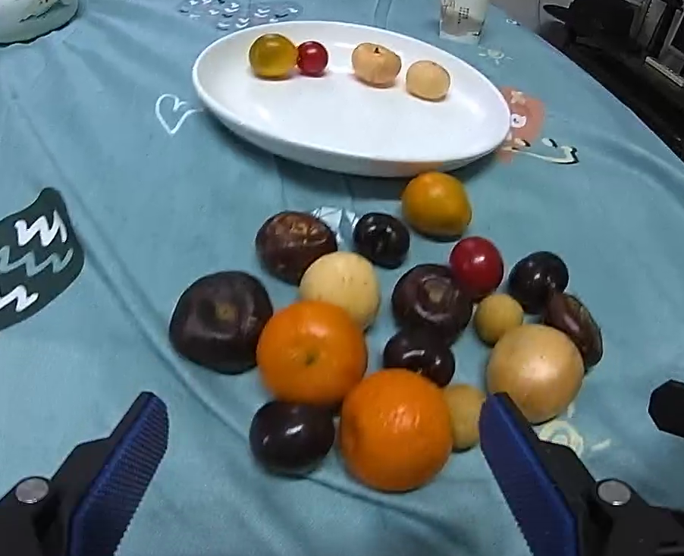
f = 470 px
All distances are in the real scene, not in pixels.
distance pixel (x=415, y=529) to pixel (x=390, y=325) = 10.1 cm
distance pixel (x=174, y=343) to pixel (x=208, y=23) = 44.3 cm
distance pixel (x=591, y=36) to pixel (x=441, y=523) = 132.0 cm
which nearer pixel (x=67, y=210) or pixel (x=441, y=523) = Pixel (x=441, y=523)
